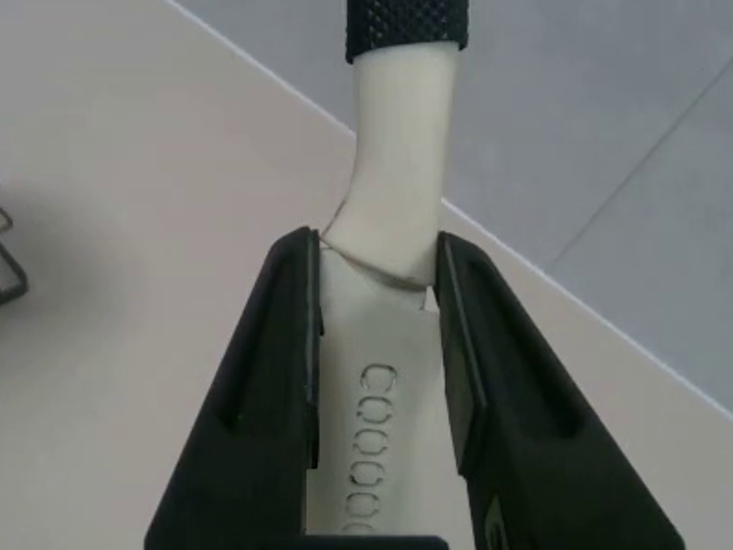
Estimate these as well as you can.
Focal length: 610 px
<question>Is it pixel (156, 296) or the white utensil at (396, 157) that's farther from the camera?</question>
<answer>Pixel (156, 296).</answer>
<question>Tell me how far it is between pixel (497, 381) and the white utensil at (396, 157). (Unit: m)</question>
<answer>0.040m.</answer>
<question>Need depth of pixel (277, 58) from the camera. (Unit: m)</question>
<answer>0.605m.</answer>
